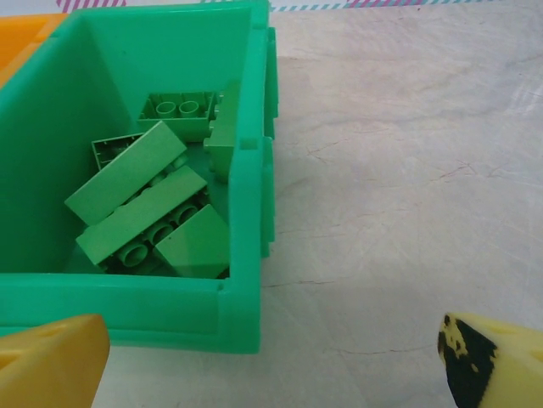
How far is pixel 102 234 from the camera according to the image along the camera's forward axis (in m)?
0.152

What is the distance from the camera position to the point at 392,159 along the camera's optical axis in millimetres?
215

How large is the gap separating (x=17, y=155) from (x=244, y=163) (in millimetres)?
108

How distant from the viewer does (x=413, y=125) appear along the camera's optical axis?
23.4 cm

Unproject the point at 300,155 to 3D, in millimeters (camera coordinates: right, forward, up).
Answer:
(22, 222, 33)

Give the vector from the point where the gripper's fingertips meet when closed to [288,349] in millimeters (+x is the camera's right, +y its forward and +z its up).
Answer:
(8, 56, -30)

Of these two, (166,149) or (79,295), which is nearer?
(79,295)

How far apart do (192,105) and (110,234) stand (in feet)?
0.368

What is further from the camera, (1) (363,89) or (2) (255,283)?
(1) (363,89)

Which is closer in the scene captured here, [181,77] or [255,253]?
[255,253]

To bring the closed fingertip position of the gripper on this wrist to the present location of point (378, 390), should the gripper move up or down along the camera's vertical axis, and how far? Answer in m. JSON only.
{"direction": "down", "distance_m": 0.041}

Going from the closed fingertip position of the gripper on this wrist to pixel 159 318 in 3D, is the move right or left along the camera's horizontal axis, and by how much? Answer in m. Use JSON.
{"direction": "left", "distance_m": 0.042}

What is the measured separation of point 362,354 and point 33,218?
162 mm

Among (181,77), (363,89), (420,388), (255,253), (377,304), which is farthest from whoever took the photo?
(363,89)

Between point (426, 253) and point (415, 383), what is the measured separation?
0.210 ft

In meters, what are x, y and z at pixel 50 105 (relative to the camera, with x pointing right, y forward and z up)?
(-0.110, 0.167, 0.050)

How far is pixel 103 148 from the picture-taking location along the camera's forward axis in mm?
191

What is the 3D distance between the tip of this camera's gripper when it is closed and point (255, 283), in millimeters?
25

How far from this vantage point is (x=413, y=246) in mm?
176

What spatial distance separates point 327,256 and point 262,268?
35mm

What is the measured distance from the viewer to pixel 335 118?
24.4 centimetres

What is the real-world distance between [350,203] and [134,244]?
12.0 centimetres

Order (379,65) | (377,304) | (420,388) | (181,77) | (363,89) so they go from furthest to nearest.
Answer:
1. (379,65)
2. (363,89)
3. (181,77)
4. (377,304)
5. (420,388)

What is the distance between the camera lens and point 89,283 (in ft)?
0.410

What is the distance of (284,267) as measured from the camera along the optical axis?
0.174 m

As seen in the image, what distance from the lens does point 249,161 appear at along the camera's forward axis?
113 mm

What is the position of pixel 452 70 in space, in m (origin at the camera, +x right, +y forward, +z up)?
(0.152, 0.272, 0.110)
